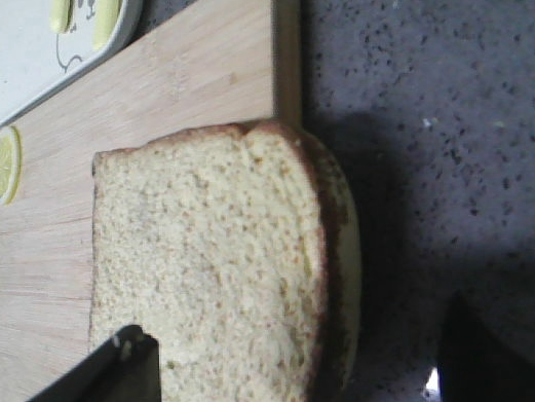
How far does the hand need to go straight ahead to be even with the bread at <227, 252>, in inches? 2.1
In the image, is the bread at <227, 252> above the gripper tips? yes
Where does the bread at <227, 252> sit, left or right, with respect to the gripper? left
